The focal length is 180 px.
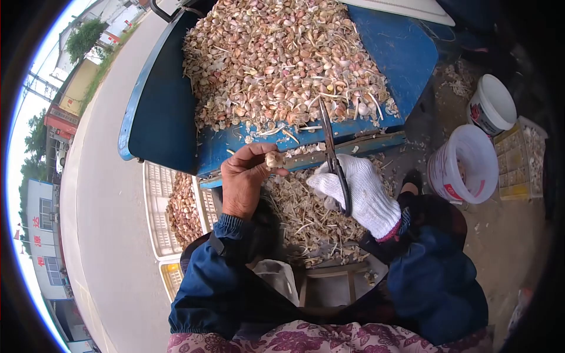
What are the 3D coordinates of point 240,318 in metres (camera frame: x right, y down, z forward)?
(-0.081, 0.269, 0.267)

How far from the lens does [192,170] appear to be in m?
0.517

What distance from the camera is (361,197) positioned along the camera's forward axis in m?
0.213

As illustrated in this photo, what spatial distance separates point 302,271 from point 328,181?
0.582 meters

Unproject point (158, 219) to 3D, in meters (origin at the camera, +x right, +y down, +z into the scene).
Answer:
(-0.609, 0.193, 0.716)

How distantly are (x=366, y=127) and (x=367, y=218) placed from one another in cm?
26.5

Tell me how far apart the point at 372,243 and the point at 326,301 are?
2.154ft

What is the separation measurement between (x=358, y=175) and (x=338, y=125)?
0.741 ft

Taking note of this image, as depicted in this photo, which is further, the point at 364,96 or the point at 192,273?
the point at 364,96

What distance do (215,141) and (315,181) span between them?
39.4 centimetres

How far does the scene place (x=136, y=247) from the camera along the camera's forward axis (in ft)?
3.418

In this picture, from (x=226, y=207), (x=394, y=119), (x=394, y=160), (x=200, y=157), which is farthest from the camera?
(x=394, y=160)

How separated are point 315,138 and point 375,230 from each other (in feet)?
0.899

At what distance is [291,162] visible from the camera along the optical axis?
44.6 centimetres

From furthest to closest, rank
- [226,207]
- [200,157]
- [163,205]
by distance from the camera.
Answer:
1. [163,205]
2. [200,157]
3. [226,207]

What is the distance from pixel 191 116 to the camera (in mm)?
548

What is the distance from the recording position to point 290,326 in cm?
24.5

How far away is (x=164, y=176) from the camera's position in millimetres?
864

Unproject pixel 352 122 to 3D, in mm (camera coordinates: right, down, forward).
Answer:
(170, -141, 400)

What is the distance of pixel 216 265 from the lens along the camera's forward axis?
256 millimetres

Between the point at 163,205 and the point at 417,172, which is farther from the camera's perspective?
the point at 163,205

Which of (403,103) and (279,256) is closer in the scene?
(403,103)

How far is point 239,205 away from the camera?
0.840ft
